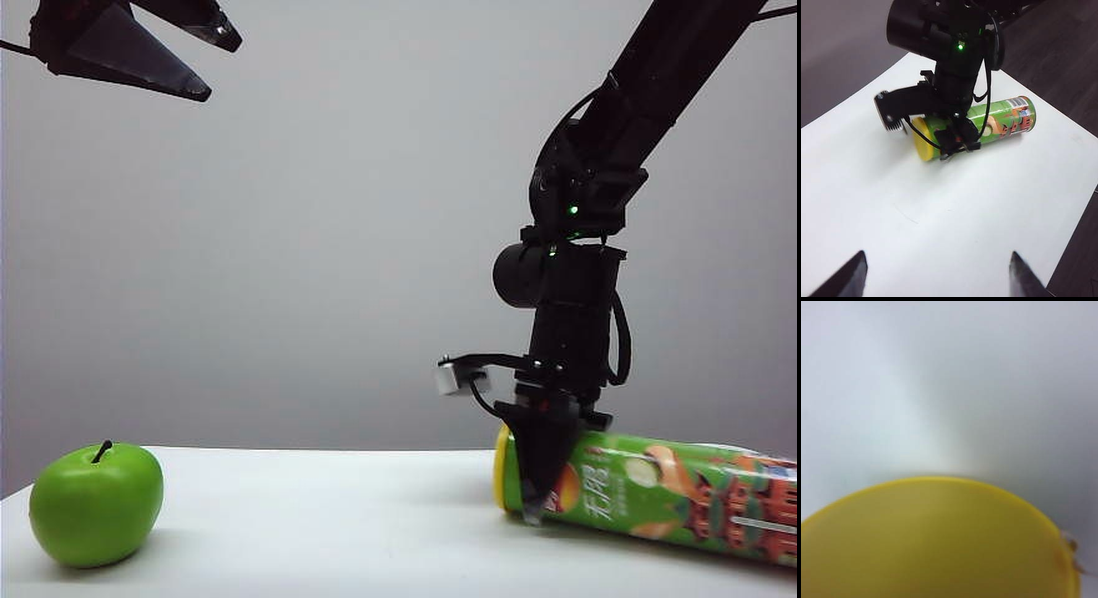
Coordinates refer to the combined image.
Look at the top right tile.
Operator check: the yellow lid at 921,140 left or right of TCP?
left
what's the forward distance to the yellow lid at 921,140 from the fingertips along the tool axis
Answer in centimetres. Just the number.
31.0
